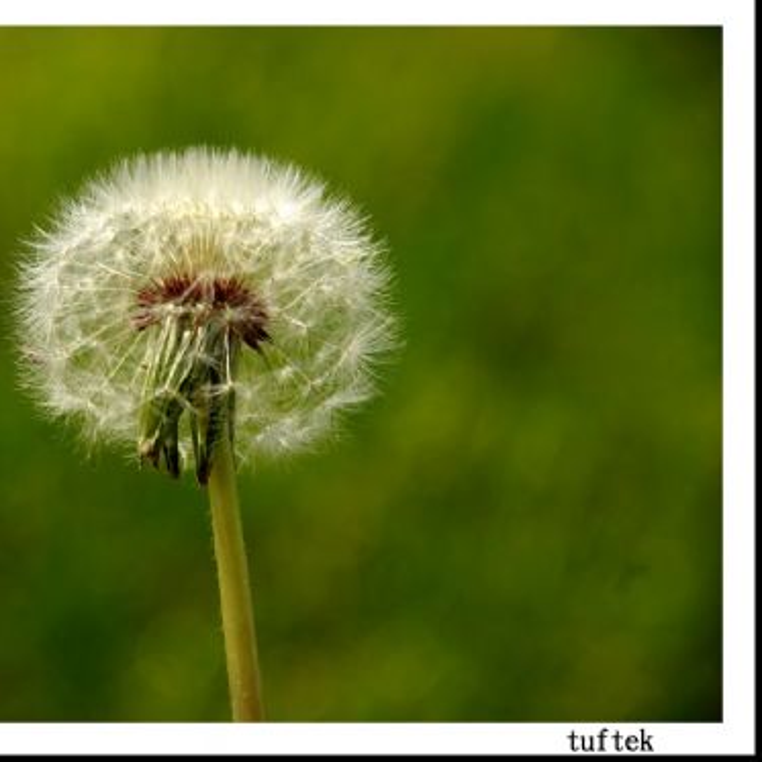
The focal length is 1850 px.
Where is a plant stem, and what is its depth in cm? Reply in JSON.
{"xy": [233, 589], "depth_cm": 21.0}
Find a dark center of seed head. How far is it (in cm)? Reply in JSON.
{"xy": [205, 305], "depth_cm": 21.5}
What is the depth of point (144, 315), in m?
0.222
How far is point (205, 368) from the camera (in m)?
0.213
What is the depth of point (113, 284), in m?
0.228
